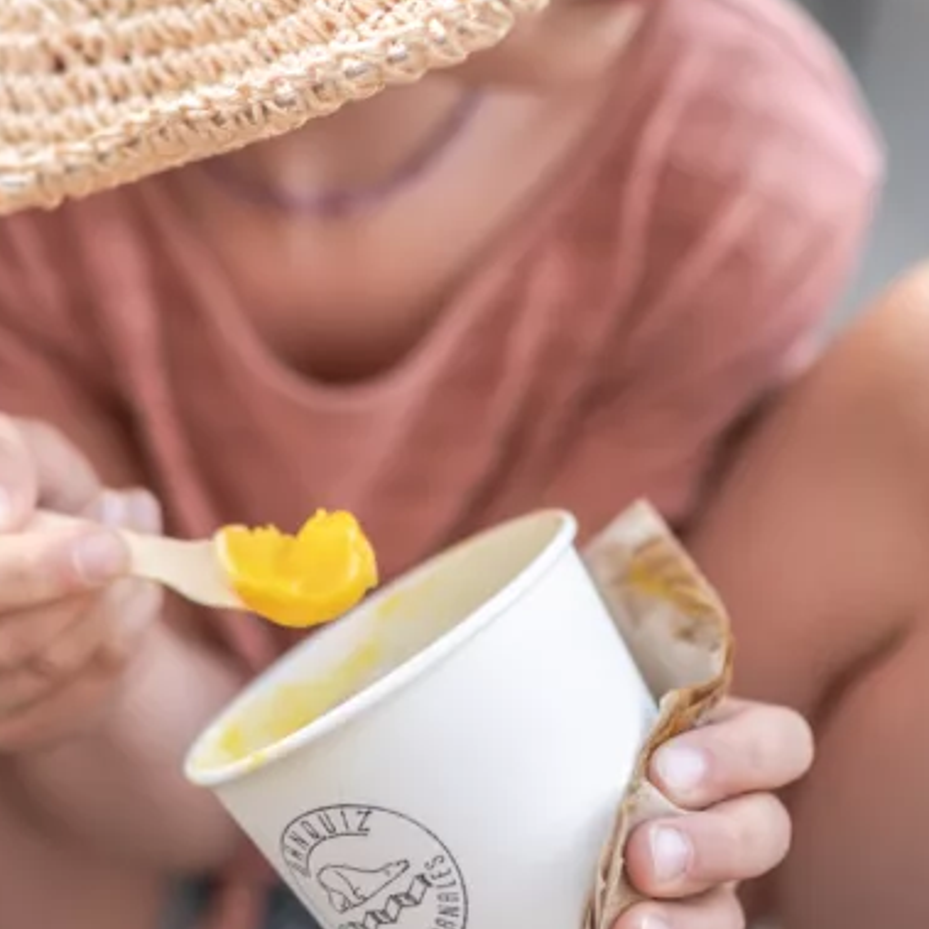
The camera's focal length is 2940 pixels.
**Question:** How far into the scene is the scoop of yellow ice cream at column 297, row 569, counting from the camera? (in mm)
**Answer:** About 581 mm.

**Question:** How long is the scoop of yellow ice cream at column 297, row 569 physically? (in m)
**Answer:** I'd say 0.03 m.

